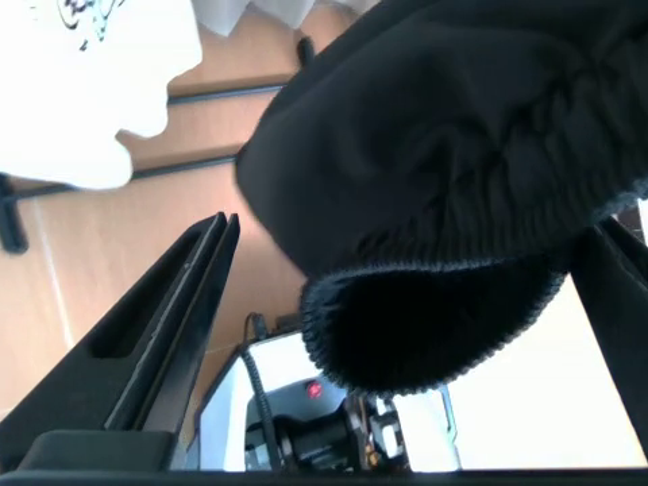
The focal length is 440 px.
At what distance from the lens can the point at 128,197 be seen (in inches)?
42.95

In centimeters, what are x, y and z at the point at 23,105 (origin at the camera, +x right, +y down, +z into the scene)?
(-24.8, -11.4, 38.8)

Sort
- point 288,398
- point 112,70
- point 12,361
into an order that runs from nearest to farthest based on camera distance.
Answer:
point 112,70 → point 288,398 → point 12,361

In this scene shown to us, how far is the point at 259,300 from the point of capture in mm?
1134

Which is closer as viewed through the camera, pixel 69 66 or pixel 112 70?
pixel 69 66

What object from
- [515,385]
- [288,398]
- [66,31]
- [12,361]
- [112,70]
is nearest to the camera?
[66,31]

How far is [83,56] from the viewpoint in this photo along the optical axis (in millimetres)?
473

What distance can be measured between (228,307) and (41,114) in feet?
2.48

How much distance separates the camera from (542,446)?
1252mm

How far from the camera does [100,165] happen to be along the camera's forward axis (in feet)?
2.10

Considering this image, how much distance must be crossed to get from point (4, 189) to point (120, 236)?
25.1 cm

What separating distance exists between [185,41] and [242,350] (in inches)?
21.75

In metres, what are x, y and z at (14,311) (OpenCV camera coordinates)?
(-0.679, 0.151, 1.032)

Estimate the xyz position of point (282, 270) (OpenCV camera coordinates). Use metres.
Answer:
(-0.102, 0.071, 1.156)

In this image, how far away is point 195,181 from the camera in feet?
3.68

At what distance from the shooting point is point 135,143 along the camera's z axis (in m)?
1.10

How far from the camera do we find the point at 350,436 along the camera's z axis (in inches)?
37.24

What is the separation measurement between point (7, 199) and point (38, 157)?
752mm

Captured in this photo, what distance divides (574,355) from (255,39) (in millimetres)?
1314

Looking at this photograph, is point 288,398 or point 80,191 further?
point 80,191

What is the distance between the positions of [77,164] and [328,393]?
2.079 ft

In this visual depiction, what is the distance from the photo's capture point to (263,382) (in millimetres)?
866
